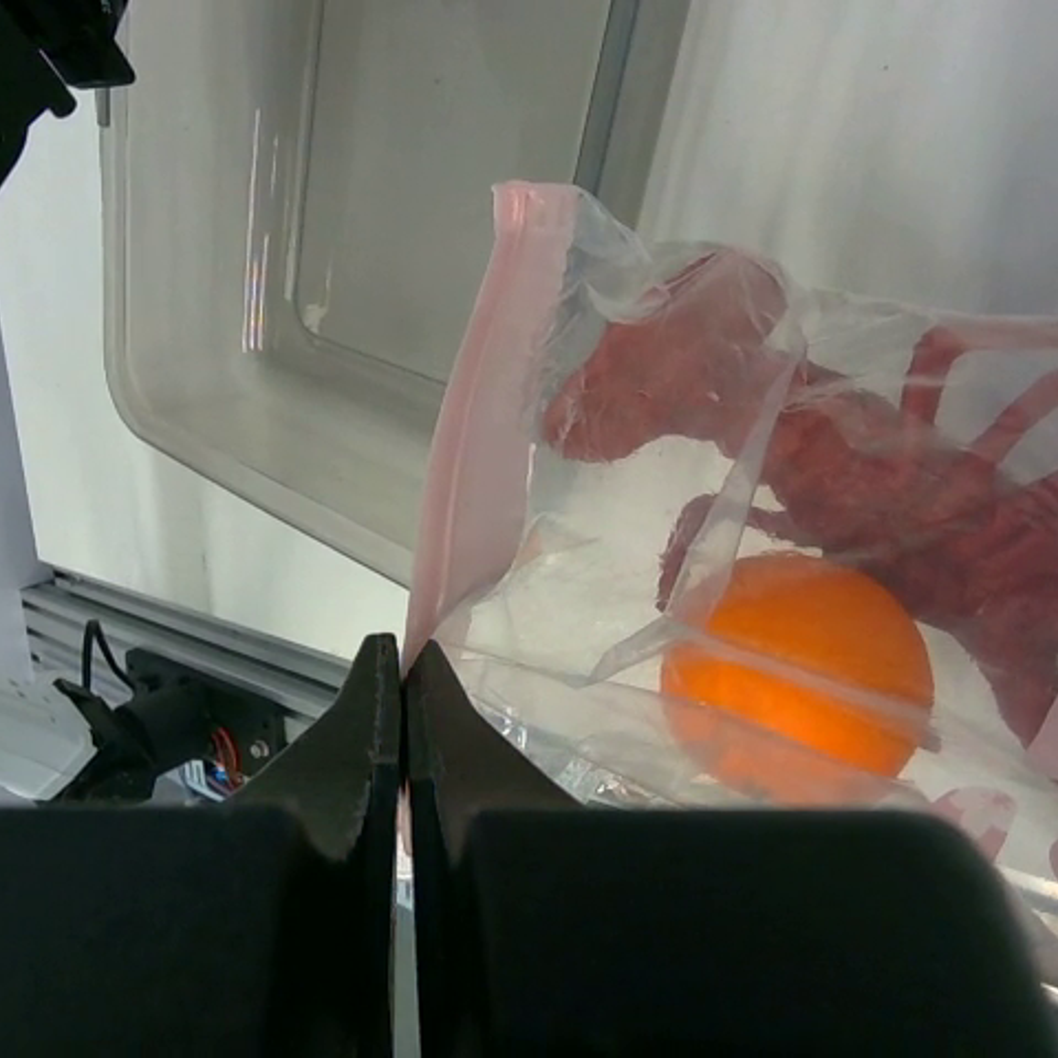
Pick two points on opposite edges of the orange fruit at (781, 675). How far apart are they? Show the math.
Real span ≈ 7.3 cm
Opposite edges: (674, 646), (927, 715)
Apparent span = sqrt((927 - 674)^2 + (715 - 646)^2) = 262 px
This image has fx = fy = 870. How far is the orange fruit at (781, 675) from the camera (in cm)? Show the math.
Distance = focal length * real span / apparent span = 870 * 7.3 / 262 = 24.2 cm
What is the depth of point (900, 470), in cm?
27.9
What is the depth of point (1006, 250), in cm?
29.1
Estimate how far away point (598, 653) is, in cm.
27.1
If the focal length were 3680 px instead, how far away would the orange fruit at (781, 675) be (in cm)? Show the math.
Distance = focal length * real span / apparent span = 3680 * 7.3 / 262 = 102.5 cm
